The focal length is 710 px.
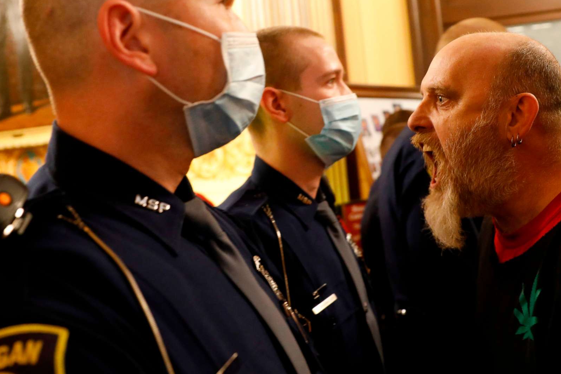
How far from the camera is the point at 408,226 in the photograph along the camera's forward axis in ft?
8.92

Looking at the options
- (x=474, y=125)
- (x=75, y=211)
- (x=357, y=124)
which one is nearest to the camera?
(x=75, y=211)

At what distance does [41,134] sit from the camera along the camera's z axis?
20.6 ft

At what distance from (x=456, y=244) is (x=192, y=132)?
112cm

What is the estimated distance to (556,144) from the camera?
1.89m

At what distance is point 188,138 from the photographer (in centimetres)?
134

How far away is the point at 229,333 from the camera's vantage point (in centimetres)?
121

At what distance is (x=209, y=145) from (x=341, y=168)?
3.63m

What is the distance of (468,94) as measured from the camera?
6.50 ft

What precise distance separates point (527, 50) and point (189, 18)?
3.54 feet

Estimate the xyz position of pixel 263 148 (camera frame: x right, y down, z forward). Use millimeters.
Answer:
(-58, -131, 2431)

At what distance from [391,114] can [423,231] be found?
87.5 inches

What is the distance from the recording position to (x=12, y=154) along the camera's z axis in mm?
6478

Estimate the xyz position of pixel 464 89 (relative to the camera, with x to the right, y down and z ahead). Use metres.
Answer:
(0.52, -0.28, 1.99)

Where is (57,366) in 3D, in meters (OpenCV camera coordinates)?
(-0.28, 0.22, 0.92)

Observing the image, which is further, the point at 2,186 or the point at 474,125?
the point at 474,125

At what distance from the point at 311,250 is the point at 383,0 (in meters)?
5.19

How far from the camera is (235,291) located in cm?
132

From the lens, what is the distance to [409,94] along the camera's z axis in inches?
208

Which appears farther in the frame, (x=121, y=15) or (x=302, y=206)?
(x=302, y=206)

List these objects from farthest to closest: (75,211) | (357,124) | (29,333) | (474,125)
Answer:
(357,124) > (474,125) > (75,211) > (29,333)

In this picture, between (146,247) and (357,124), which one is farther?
(357,124)

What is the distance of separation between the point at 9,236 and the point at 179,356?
11.8 inches
